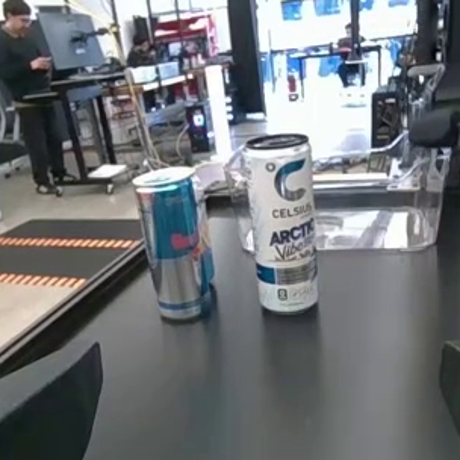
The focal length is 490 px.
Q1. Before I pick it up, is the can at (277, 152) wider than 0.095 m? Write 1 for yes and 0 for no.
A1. 0

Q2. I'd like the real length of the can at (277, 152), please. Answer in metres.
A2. 0.161 m

